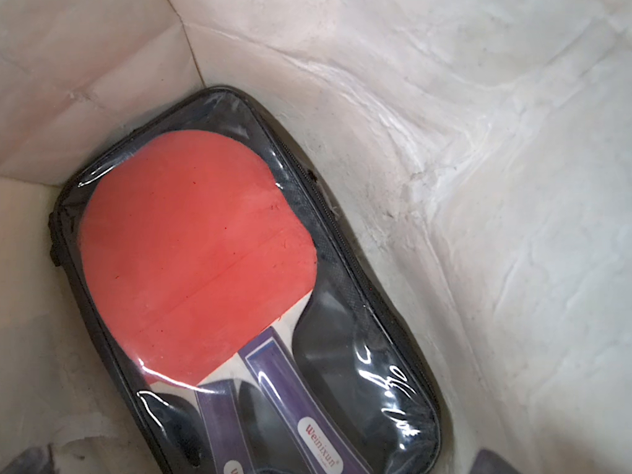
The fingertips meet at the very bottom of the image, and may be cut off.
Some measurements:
- Is the red paddle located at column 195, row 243 within a radius of 30 cm around the gripper fingertips?
[A] No
[B] Yes
- B
